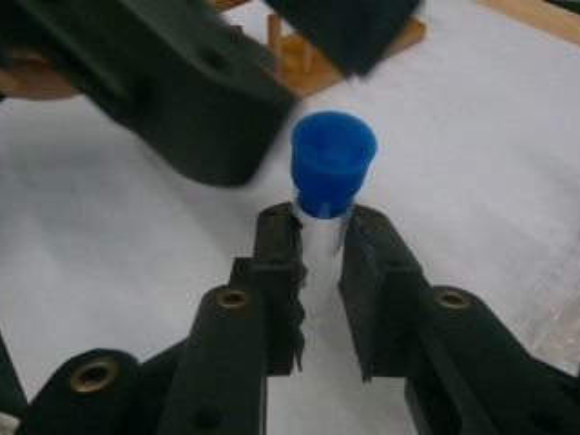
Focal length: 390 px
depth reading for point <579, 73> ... 34.3 centimetres
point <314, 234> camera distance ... 8.8 centimetres
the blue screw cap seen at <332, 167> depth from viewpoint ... 6.9 centimetres
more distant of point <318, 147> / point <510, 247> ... point <510, 247>
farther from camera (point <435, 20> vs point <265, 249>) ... point <435, 20>
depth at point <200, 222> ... 25.7 centimetres
